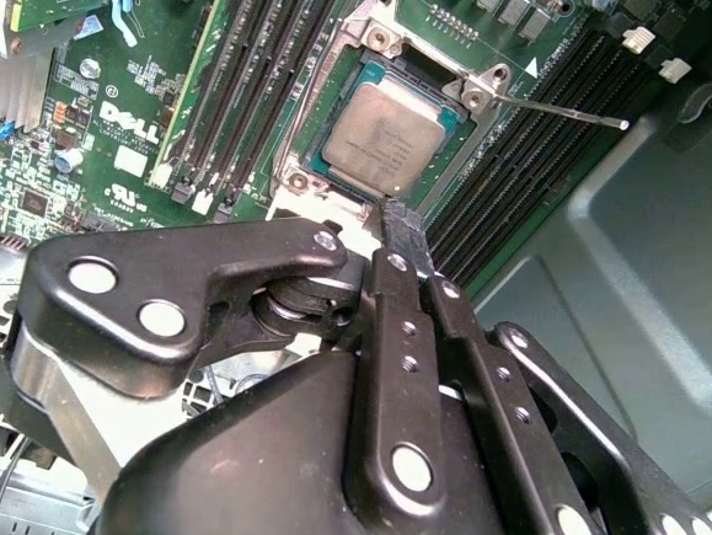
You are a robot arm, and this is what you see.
Which is nearer to us in this shot, the thin metal lever located at (561,110) or pixel (62,420)?
Answer:
pixel (62,420)
Compute the depth of pixel (665,113) in camera coordinates. (in cm)
Answer:
roughly 20.3 centimeters
Give the depth of the cpu relative to the camera. (in cm)
Answer:
roughly 20.9 centimeters
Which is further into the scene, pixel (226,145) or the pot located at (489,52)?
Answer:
not found
